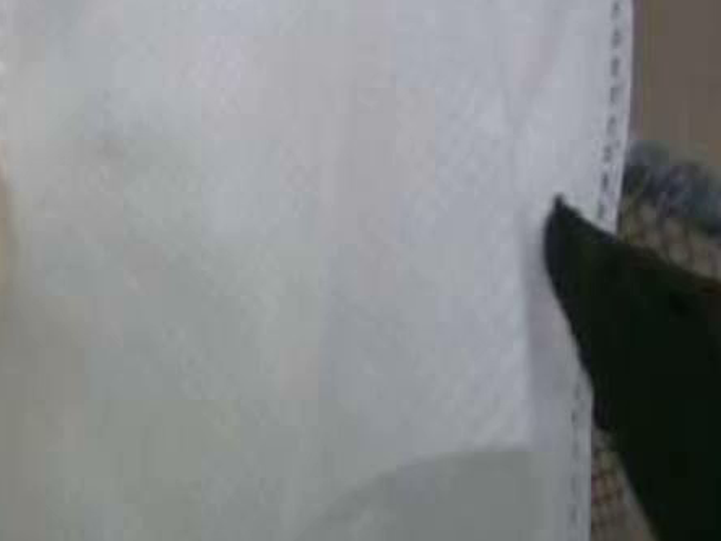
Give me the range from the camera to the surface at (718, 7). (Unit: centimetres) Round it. Roughly 102 cm.
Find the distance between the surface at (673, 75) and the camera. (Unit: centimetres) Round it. Roughly 106 cm.
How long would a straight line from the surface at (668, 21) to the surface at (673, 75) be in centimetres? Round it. Roughly 5 cm.
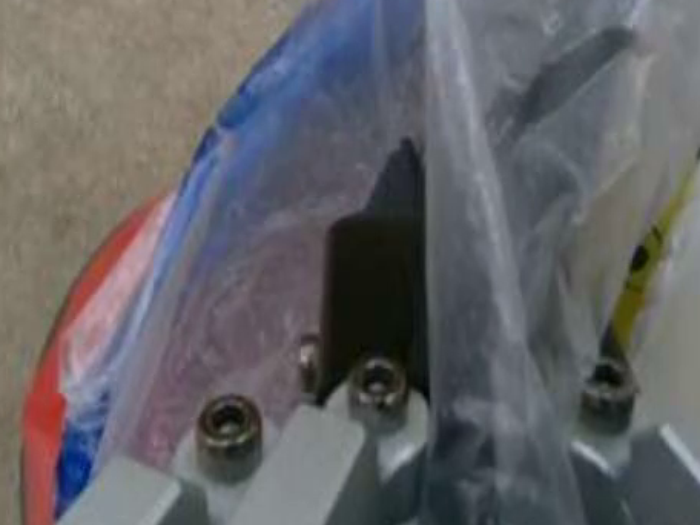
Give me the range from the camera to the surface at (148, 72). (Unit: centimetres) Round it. Roughly 56 cm.
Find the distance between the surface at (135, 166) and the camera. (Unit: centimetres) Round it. Roughly 54 cm.
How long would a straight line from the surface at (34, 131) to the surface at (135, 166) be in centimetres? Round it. Roughly 7 cm.
